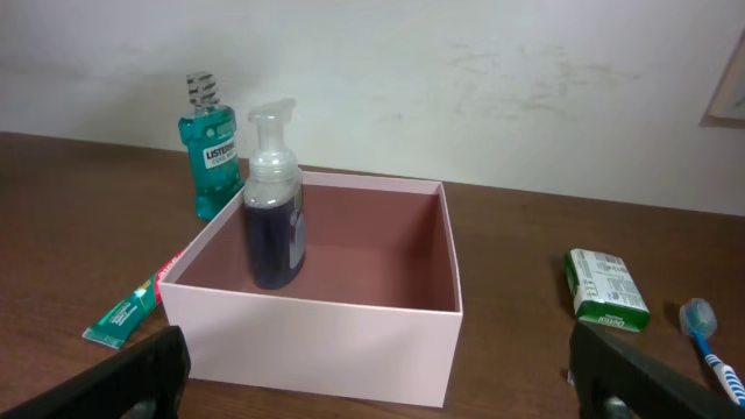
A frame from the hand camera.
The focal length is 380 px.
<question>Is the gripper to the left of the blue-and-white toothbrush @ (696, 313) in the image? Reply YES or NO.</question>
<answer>YES.</answer>
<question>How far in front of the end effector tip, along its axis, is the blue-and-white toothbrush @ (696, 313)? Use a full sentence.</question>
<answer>The axial distance from the jaws to the blue-and-white toothbrush @ (696, 313) is 7.7 in.</answer>
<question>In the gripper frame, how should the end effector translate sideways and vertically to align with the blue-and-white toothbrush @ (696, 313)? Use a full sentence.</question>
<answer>The sideways and vertical offset from the gripper's axis to the blue-and-white toothbrush @ (696, 313) is 11.5 in to the right and 6.1 in down.</answer>
